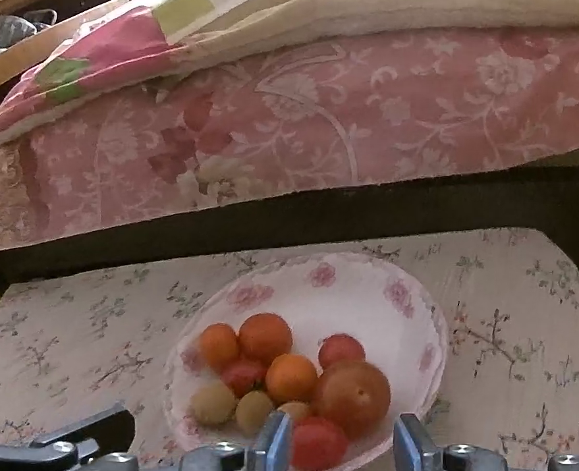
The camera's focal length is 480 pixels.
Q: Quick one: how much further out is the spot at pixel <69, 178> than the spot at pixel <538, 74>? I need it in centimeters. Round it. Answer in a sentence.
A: It's 14 centimeters farther away.
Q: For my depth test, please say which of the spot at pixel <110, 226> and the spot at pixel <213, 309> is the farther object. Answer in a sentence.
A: The spot at pixel <110, 226> is deeper.
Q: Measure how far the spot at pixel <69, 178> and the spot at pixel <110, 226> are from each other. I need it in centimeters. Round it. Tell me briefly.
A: Straight line: 7 centimeters.
